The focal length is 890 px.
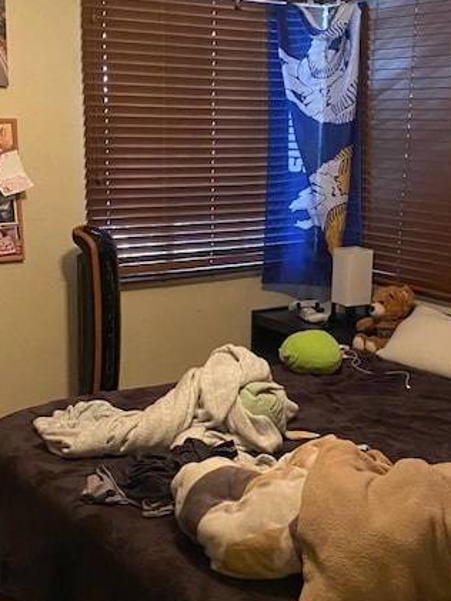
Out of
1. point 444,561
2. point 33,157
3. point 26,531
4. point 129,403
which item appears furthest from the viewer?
point 33,157

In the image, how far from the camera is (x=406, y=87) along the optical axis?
424 cm

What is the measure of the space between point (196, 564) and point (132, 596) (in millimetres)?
199

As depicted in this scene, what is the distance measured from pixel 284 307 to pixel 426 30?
61.6 inches

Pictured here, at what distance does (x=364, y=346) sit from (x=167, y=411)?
59.9 inches

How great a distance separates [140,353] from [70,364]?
366 mm

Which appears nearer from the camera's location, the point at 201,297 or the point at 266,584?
the point at 266,584

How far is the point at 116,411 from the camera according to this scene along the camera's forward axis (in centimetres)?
297

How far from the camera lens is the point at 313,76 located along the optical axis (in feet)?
15.0

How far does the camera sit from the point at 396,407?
10.9ft

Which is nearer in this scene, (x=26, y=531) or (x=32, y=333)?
(x=26, y=531)

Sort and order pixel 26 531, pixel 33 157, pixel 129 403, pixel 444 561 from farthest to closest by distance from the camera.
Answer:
pixel 33 157, pixel 129 403, pixel 26 531, pixel 444 561

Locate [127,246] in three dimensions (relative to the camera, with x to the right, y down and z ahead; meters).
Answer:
(-0.46, -0.25, 4.24)

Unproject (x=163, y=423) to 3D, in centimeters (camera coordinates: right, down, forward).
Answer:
(-19, 38, 277)

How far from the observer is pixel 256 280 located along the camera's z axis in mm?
4707

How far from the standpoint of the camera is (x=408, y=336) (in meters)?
3.94

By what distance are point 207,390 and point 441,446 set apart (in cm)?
79

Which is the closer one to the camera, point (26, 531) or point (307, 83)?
point (26, 531)

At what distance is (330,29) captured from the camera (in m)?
4.49

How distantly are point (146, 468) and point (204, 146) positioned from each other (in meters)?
2.24

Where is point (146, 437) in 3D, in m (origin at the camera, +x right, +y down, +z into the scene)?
(-0.24, 0.42, 2.74)

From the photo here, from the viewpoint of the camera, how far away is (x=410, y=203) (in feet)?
14.1

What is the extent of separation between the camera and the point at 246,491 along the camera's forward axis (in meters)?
2.14
